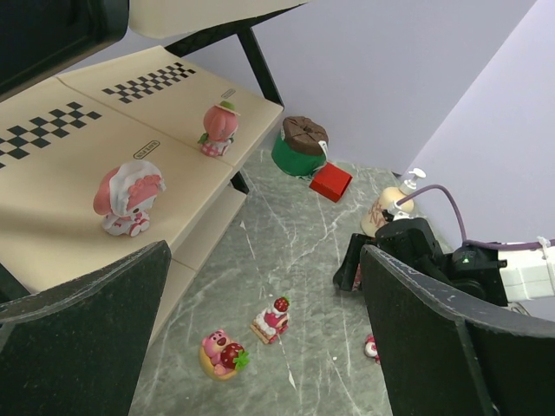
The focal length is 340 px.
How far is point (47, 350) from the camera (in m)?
0.072
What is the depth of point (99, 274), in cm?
10.4
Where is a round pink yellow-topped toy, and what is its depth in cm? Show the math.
Position in the image: (222, 357)
Opposite edges: (205, 371), (234, 342)
Size in the image = √((234 - 205)² + (371 - 342)²) = 41 px
Actual size ≈ 5.6 cm
Depth = focal length × actual size / size in the image = 340 × 5.6 / 41 = 46.4 cm
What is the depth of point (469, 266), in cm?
43.2
